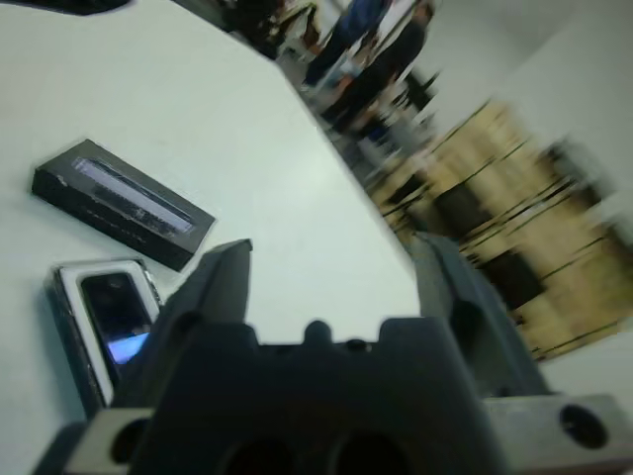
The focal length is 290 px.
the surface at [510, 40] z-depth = 3.04 m
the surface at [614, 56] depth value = 2.37 m
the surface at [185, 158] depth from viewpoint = 0.33 m
